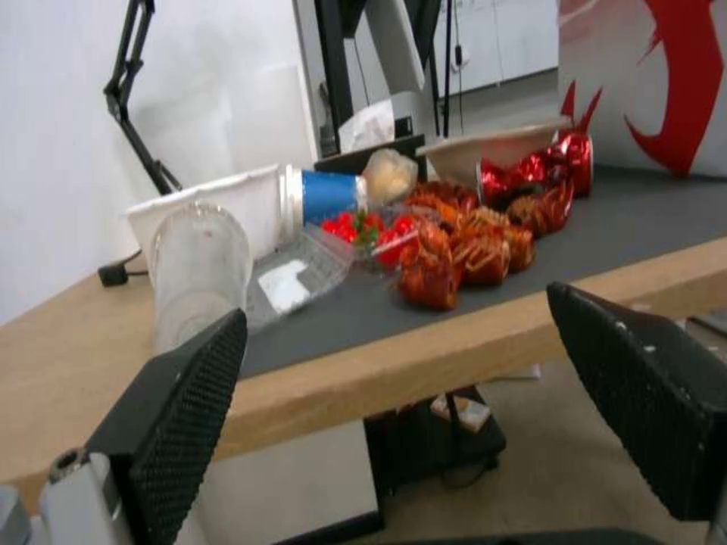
Is the gap between the camera and pixel column 425, row 426 smaller than 3 m? Answer: Yes.
What depth does the camera see pixel column 570, row 397 at? Answer: 1.356 m.
What's the range from the camera to pixel column 601, row 241? Answer: 0.312 m.
how far away is pixel column 336, row 208 from the camera in this shot Answer: 0.518 m.
depth from camera for pixel column 458, row 308 Answer: 0.271 m.
What's the camera's distance to pixel column 59, row 80? Answer: 0.752 m.
Where along the depth axis is pixel column 608, row 100, counting from the camera? Answer: 0.487 m.
